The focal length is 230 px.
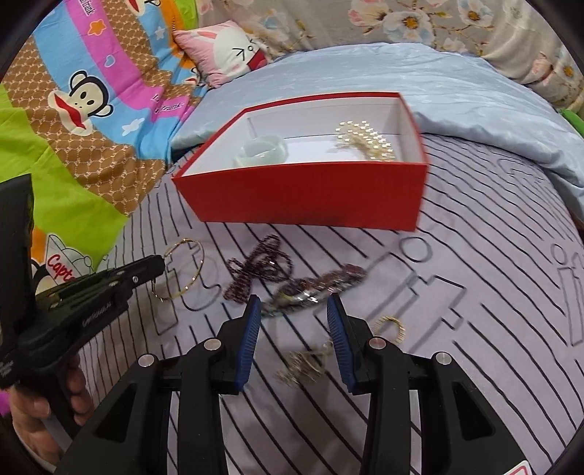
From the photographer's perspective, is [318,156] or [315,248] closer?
[315,248]

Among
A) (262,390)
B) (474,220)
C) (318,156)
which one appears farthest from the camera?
(318,156)

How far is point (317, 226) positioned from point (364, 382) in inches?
5.85

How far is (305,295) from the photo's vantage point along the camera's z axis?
0.507ft

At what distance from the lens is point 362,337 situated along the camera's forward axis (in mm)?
82

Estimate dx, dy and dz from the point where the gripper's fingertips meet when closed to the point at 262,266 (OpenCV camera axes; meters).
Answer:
(-0.026, -0.020, 0.054)

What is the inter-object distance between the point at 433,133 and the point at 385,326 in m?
0.269

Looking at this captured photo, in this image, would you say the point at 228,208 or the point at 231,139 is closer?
the point at 228,208

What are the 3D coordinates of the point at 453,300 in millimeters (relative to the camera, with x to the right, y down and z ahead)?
(112, 38, 127)

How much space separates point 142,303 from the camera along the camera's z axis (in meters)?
0.194

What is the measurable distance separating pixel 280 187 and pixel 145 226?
0.230 meters

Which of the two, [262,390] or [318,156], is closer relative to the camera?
[262,390]

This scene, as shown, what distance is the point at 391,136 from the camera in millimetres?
264

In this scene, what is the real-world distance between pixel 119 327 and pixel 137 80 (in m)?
0.682

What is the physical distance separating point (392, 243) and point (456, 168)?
139 millimetres

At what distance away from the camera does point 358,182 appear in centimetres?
14.6

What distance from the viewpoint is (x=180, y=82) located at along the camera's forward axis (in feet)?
1.813

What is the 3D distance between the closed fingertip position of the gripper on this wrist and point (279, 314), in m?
0.034

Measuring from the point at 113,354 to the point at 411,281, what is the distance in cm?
29.3

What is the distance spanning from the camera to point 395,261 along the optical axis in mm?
158

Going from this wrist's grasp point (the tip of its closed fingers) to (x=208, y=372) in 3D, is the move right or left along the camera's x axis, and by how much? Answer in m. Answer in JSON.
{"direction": "left", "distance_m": 0.029}

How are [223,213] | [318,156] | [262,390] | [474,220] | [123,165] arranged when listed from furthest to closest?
[123,165] → [318,156] → [223,213] → [474,220] → [262,390]

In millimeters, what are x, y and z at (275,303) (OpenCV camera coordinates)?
(-13, 42, 159)

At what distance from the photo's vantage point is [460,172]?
0.192 meters

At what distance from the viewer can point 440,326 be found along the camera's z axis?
0.120 meters

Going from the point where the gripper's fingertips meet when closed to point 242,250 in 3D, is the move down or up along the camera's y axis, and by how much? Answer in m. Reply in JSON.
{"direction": "up", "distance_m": 0.032}

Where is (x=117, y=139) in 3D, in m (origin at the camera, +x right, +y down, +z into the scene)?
(-0.409, -0.247, 0.365)
